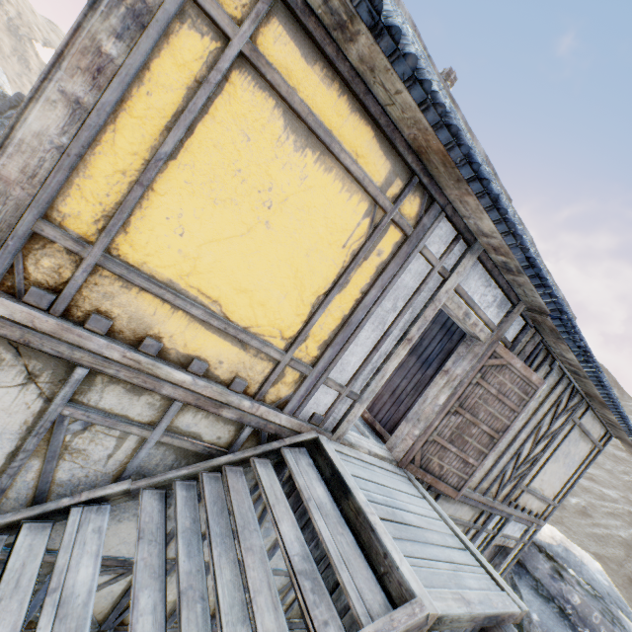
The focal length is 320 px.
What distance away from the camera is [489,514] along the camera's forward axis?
6465 mm

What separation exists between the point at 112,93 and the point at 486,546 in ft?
31.1

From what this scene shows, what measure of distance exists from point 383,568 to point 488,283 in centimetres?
331

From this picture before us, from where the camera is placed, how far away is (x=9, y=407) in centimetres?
231

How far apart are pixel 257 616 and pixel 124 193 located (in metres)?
2.91

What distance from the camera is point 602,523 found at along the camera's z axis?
32.8m

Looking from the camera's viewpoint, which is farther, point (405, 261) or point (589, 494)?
point (589, 494)

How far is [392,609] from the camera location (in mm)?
2096

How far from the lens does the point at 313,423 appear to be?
140 inches

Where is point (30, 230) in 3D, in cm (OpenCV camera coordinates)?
(-183, -55, 202)

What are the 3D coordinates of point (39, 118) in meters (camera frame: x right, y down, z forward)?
(-1.66, -1.18, 1.89)

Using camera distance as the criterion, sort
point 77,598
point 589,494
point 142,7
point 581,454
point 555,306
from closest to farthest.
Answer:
point 142,7 → point 77,598 → point 555,306 → point 581,454 → point 589,494

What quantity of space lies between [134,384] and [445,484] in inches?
174

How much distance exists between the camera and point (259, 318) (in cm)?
291

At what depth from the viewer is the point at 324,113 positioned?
2.53 m

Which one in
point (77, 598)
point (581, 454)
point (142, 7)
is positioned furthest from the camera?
point (581, 454)

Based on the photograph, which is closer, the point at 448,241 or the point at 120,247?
the point at 120,247

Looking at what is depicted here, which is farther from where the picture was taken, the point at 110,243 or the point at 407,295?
the point at 407,295

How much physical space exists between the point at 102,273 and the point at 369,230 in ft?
7.46

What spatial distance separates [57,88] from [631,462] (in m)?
75.9

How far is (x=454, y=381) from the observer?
4.44m

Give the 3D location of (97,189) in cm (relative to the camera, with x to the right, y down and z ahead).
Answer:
(-146, -85, 211)

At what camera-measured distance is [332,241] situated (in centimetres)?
295
